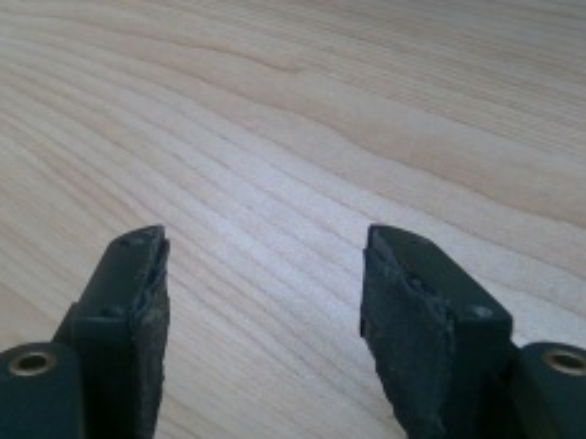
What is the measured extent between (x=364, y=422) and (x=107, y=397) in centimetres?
7.9

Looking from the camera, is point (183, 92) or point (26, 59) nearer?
point (183, 92)

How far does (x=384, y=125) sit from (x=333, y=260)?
47mm

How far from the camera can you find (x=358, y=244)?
0.511ft

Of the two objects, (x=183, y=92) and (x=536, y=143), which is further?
(x=183, y=92)

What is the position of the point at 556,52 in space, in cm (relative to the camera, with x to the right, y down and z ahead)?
(7.6, -4.8, 17.2)

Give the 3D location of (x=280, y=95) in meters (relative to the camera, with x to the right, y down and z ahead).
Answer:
(-0.005, -0.042, 0.190)

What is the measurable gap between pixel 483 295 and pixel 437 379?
13mm

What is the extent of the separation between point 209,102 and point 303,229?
6.5 centimetres

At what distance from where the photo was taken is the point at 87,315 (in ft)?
0.22

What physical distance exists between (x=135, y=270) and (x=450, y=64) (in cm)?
13.3

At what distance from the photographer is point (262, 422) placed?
0.450 feet

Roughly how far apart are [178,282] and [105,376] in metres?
0.10

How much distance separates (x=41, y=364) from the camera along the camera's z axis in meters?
0.07

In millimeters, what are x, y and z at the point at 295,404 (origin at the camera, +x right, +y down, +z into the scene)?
(0, 46, 138)

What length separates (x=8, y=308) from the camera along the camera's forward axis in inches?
6.82

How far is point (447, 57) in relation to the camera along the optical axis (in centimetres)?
18.1

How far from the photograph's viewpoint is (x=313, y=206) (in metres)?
0.17

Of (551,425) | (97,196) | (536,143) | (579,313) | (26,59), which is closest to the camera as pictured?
(551,425)

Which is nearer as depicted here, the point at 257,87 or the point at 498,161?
the point at 498,161

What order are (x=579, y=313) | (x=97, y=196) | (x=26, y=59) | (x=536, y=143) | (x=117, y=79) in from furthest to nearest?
1. (x=26, y=59)
2. (x=117, y=79)
3. (x=97, y=196)
4. (x=536, y=143)
5. (x=579, y=313)

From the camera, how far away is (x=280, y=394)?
0.459 ft

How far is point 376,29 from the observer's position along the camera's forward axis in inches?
7.64
